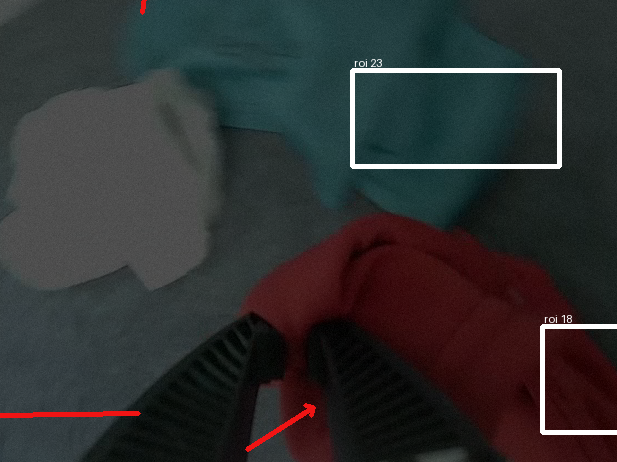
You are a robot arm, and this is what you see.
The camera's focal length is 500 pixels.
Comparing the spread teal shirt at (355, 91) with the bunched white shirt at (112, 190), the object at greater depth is the bunched white shirt.
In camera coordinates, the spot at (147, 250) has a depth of 32.5 centimetres.
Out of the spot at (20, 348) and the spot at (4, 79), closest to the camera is the spot at (20, 348).
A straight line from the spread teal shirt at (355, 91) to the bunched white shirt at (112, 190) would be 16.4 centimetres long.
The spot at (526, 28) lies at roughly 28.4 centimetres from the camera.
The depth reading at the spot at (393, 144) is 28.6 centimetres.
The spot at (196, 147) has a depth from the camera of 31.2 centimetres.
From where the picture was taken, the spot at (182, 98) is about 29.5 centimetres away.
